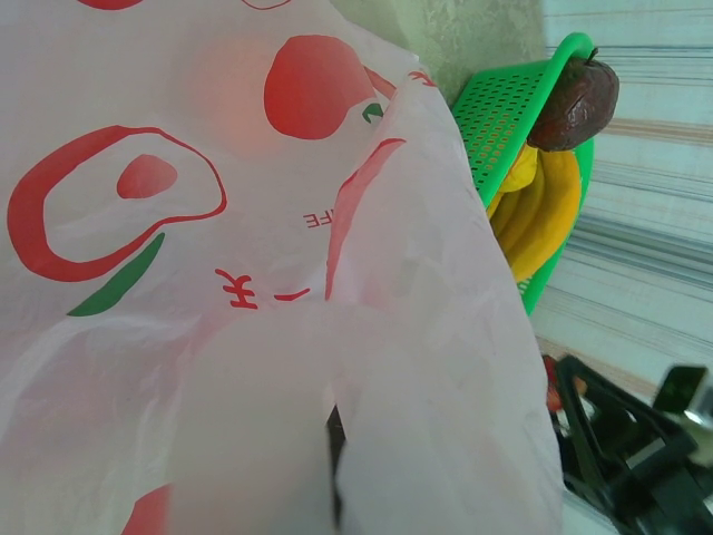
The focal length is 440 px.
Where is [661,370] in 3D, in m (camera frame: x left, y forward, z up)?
(-0.537, 0.746, -0.184)

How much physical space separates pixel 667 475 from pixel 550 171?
1.042ft

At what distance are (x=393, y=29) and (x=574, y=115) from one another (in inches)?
6.79

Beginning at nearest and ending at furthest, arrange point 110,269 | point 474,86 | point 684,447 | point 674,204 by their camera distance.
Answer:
1. point 110,269
2. point 684,447
3. point 474,86
4. point 674,204

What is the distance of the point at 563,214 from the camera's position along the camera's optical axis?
0.46 meters

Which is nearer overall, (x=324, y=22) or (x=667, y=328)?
(x=324, y=22)

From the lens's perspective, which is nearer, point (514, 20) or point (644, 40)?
point (514, 20)

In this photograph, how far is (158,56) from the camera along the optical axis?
0.674 feet

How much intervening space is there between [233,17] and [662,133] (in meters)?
0.64

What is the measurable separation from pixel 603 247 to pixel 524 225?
50.8 centimetres

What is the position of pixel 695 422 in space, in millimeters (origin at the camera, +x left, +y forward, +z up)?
(-231, 288, -106)

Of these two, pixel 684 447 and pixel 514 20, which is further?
pixel 514 20

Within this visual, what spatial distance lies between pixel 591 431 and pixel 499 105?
0.862ft

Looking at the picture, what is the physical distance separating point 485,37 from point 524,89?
4.42 inches

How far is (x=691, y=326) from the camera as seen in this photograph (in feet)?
2.48

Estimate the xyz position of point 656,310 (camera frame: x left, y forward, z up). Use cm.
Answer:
(-56.0, 79.0, -8.4)

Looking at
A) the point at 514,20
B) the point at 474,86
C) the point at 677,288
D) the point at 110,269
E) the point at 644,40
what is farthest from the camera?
the point at 677,288

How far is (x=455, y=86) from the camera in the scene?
16.46 inches

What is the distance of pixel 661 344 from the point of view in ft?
2.50

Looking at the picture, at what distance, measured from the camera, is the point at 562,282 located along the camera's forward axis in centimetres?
88.5

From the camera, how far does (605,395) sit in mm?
277

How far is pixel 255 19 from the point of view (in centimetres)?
24.1

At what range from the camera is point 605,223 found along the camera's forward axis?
2.827ft
